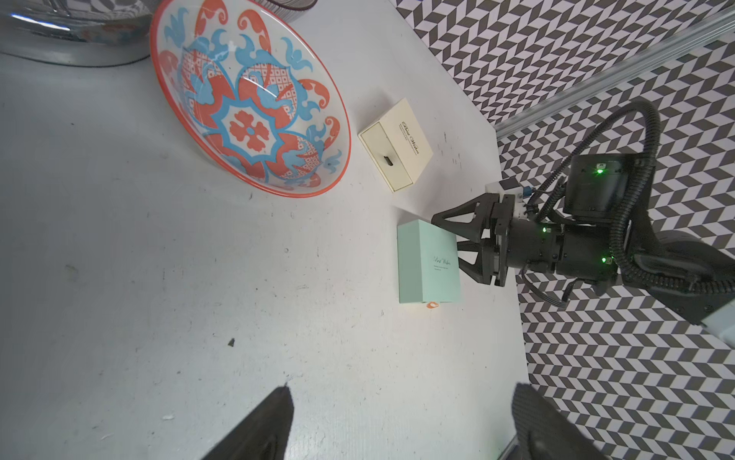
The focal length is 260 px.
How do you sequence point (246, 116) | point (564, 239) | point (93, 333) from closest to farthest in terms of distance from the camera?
point (93, 333) < point (246, 116) < point (564, 239)

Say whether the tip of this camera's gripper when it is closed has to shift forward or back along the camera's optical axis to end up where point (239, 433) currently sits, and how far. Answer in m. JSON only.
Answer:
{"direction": "back", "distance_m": 0.029}

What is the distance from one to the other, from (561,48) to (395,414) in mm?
761

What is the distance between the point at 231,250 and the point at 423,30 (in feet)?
1.83

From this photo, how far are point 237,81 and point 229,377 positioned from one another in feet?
0.67

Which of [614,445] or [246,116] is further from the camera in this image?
[614,445]

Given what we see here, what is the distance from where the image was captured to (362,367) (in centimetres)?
26.4

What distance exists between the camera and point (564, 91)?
2.237ft

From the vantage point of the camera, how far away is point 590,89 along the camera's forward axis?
2.127 ft

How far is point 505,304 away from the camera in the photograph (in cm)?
60.3

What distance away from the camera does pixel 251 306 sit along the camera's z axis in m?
0.19

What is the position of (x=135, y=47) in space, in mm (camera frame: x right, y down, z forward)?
(-156, -115, 162)

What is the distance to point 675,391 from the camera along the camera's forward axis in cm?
52.3

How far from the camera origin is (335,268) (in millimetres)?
260

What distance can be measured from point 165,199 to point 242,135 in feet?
0.23

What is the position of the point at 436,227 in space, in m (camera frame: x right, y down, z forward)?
(0.072, -0.018, 0.343)

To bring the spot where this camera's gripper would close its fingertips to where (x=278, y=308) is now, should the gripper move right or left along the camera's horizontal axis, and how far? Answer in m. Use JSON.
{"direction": "left", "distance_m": 0.085}

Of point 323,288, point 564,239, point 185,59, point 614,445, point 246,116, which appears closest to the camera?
point 185,59

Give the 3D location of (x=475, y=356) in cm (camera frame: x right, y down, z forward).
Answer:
(16.1, 18.6, 45.0)

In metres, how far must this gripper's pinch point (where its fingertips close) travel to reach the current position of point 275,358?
0.14

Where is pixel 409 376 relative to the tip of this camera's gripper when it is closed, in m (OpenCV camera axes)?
(0.032, 0.104, 0.221)

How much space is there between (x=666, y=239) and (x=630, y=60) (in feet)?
2.09

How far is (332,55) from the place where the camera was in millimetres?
315

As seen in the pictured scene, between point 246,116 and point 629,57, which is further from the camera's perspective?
point 629,57

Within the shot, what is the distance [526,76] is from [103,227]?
805 millimetres

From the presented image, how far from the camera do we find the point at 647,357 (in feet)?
1.81

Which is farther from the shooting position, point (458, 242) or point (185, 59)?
point (458, 242)
